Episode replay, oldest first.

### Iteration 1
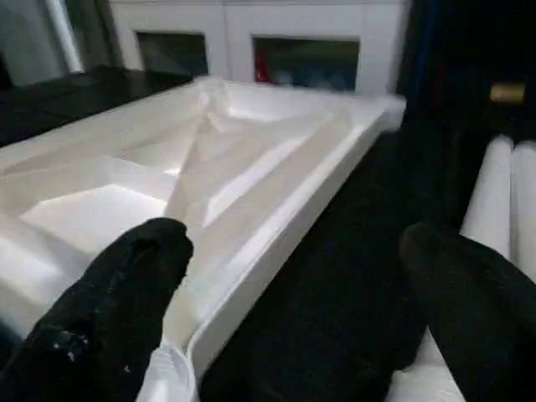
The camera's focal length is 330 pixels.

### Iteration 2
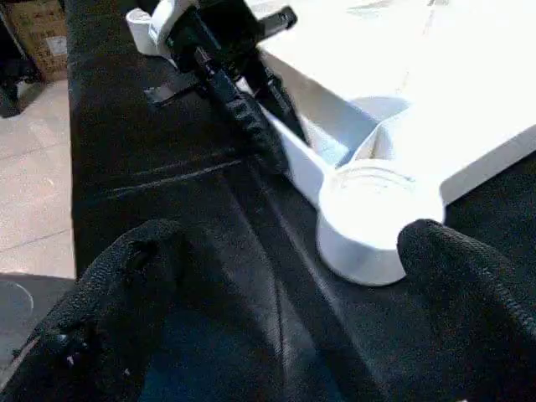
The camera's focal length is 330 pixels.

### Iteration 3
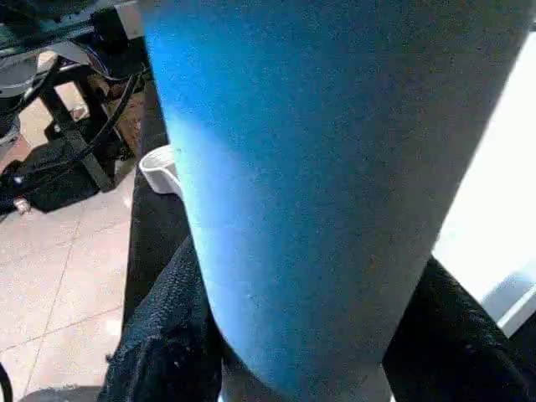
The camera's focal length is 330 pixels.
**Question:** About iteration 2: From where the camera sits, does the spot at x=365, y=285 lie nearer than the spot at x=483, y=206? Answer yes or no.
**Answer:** Yes.

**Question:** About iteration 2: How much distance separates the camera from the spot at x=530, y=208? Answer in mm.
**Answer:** 234 mm from the camera.

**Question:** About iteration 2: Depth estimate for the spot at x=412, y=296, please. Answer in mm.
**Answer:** Roughly 193 mm.

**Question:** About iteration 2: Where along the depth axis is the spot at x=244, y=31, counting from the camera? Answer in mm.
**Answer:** I'd estimate 214 mm.

